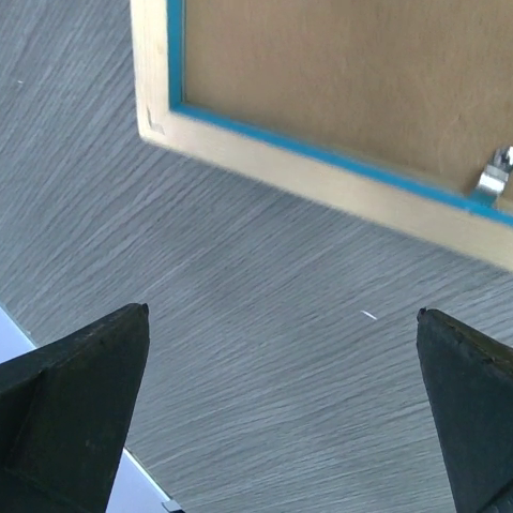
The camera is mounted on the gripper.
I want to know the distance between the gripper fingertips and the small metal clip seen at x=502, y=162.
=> Around 8.7 centimeters to the small metal clip seen at x=502, y=162.
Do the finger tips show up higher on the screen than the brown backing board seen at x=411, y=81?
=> No.
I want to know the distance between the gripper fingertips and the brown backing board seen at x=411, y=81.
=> Around 8.7 centimeters to the brown backing board seen at x=411, y=81.
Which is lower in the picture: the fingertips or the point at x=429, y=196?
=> The fingertips are lower in the picture.
